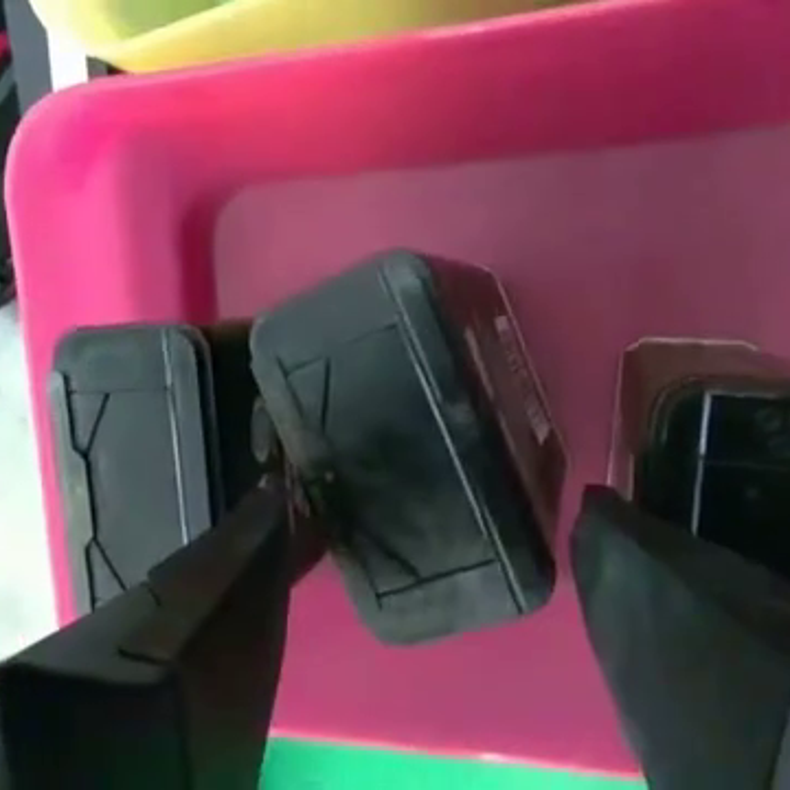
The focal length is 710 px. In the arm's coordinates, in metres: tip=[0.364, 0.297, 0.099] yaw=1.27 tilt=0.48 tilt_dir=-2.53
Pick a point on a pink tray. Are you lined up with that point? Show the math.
Pink tray: at (115, 198)
Going straight down, the gripper lands at: (429, 526)
Error right in the image: about -0.079 m
Error up in the image: about 0.061 m
Image right, in the arm's axes = (cos(yaw), sin(yaw)) = (cos(1.27), sin(1.27)) = (0.296, 0.955)
Image up, in the arm's axes = (-sin(yaw), cos(yaw)) = (-0.955, 0.296)
Move = error right * image right + error up * image up = -0.079 * (0.296, 0.955) + 0.061 * (-0.955, 0.296) = (-0.082, -0.057) m
Target = tip + move = (0.364, 0.297) + (-0.082, -0.057) = (0.282, 0.240) m
Length of the move = sqrt((-0.082)^2 + (-0.057)^2) = 0.100 m
Lined up (within 0.02 m)? 0.100 >= 0.02, so no
